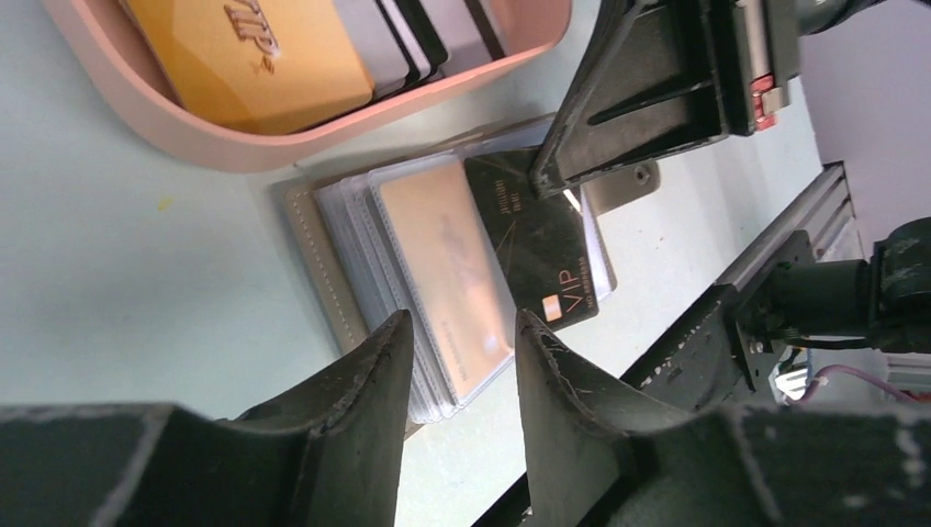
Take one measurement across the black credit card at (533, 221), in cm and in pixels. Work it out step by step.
Real span ≈ 8.6 cm
Opposite edges: (506, 151), (573, 324)
Span in the image = √((573 − 506)² + (324 − 151)²) = 186 px
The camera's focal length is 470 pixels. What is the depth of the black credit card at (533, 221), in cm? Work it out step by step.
Distance = focal length × real span / span in the image = 470 × 8.6 / 186 = 21.7 cm
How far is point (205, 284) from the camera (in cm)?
15.2
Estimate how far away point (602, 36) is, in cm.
19.3
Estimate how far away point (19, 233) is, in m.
0.126
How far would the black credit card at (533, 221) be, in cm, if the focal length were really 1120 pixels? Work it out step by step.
Distance = focal length × real span / span in the image = 1120 × 8.6 / 186 = 51.8 cm
